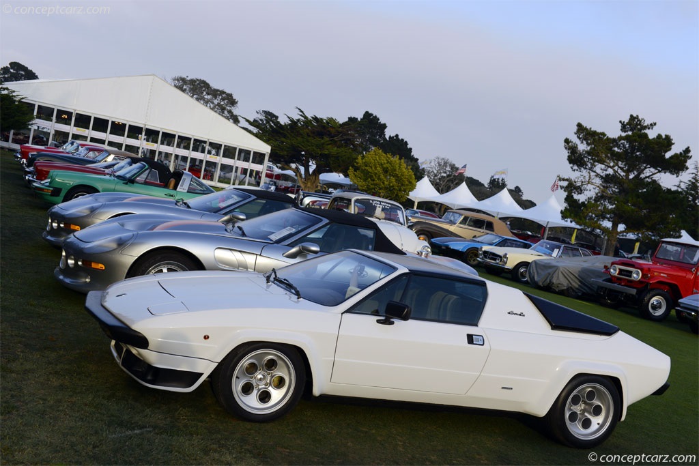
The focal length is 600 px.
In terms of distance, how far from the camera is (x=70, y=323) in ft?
18.4

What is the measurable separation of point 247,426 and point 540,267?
50.2 ft

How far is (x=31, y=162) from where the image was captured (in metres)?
19.1

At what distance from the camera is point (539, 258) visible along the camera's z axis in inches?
752

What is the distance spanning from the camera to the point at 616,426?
18.2 feet

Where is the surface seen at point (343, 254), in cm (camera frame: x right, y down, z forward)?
(-6, 19, 546)

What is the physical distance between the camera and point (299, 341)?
13.6 ft

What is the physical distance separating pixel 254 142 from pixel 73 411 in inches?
1661

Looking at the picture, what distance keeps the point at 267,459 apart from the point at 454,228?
24391mm

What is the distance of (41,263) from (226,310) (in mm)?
4869

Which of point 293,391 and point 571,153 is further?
point 571,153

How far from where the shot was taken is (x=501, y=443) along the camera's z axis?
4.75 meters

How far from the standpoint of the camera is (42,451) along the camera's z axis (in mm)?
3230

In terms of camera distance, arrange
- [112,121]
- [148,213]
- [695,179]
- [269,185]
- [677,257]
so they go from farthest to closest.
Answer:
1. [695,179]
2. [112,121]
3. [269,185]
4. [677,257]
5. [148,213]

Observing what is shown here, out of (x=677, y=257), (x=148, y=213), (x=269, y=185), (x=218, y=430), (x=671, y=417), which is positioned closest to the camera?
(x=218, y=430)

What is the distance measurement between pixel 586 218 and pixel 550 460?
124ft

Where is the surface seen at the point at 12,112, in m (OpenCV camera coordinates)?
(-18.20, -6.53, 32.31)

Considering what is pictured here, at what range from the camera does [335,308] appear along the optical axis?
14.5ft

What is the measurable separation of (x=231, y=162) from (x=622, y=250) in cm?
3451

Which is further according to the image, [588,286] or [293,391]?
[588,286]

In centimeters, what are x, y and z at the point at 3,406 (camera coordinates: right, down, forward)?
(-211, 106, 365)

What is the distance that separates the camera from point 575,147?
44.6 m
